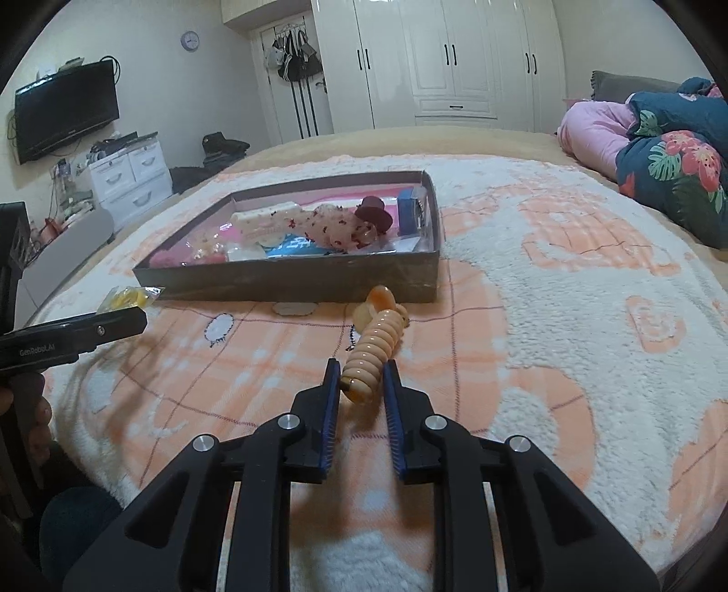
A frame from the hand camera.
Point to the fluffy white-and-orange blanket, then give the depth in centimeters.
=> <545, 281>, 18.1 centimeters
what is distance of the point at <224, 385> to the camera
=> About 14.7 centimeters.
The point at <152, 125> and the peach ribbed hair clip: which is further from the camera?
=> The point at <152, 125>.
